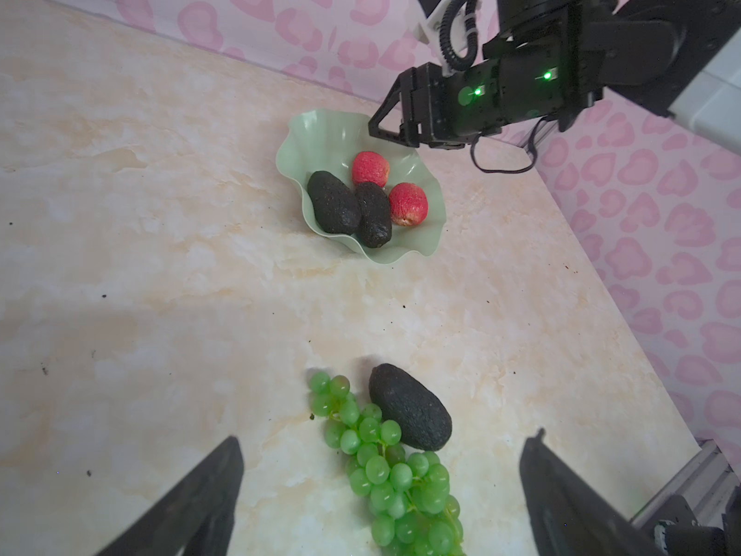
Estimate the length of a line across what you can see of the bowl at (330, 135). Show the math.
Actual span ≈ 21.5 cm
Opposite edges: (281, 145), (443, 224)
Span in the image = √((443 − 281)² + (224 − 145)²) = 180 px
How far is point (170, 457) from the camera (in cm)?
23.0
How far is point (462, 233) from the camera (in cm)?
53.0
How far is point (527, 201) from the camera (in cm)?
70.0
